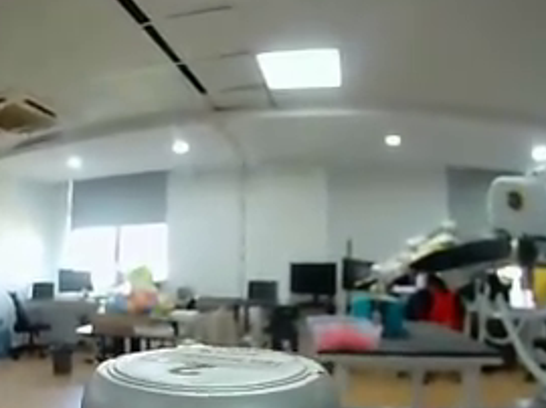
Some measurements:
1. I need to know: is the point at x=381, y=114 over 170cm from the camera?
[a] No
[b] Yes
b
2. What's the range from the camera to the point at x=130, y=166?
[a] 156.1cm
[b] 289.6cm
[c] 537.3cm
c
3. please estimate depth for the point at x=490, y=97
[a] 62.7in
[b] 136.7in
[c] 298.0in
b
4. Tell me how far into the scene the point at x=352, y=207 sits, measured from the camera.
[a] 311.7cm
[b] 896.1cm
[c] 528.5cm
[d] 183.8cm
c
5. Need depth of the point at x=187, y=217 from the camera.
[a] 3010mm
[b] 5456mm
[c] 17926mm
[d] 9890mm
b
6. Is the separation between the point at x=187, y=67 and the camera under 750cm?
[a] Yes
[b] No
a
